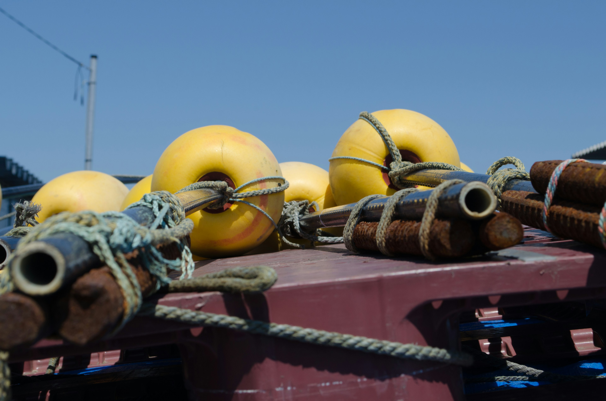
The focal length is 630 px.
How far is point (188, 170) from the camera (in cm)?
128.9
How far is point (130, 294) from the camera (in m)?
0.68
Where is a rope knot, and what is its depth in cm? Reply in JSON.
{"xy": [294, 226], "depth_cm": 157.0}
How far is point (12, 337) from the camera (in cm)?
63.0
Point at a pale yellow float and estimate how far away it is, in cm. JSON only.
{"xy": [231, 169], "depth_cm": 131.1}
